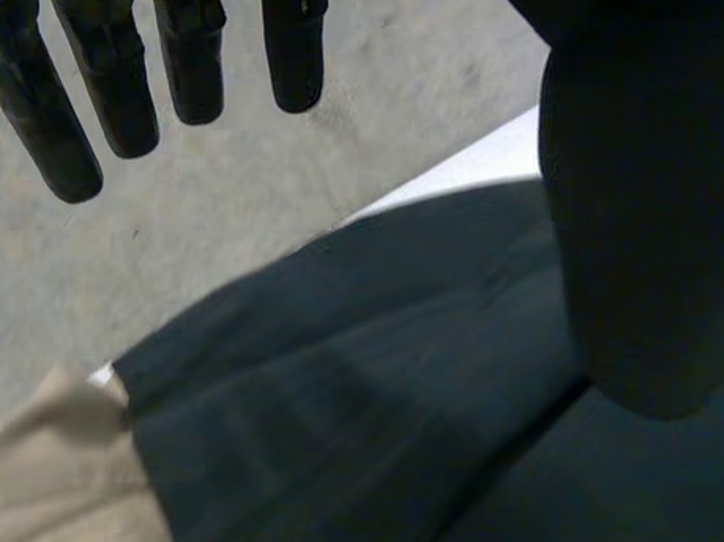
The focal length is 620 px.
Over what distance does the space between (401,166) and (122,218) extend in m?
0.315

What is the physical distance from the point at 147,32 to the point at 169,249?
207 mm

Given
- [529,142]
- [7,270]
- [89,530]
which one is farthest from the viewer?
[529,142]

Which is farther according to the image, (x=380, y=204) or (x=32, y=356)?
(x=380, y=204)

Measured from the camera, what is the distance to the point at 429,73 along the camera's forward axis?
72.0cm

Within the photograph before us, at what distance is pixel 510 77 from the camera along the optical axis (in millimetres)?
769

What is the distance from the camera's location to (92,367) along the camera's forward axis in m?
0.602

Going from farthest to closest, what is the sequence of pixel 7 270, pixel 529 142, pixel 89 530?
1. pixel 529 142
2. pixel 7 270
3. pixel 89 530

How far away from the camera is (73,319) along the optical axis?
589 mm

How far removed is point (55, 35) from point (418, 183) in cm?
38.9

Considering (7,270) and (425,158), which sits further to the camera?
(425,158)

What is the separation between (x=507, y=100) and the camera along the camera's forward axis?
0.772m

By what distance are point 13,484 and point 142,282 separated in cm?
43.1

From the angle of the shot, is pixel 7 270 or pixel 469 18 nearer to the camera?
pixel 7 270

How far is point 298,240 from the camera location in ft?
2.243

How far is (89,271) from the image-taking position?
1.932ft

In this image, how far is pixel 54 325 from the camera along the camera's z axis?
1.906 ft

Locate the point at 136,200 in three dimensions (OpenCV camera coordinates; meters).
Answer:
(-0.223, -0.069, 0.599)

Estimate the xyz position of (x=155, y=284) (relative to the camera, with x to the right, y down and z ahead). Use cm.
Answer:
(-21.2, 1.4, 62.0)

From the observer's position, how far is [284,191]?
2.186 feet

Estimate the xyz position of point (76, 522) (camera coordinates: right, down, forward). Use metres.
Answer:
(-0.097, 0.086, 0.198)

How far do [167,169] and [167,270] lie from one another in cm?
10.2

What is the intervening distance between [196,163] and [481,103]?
13.67 inches
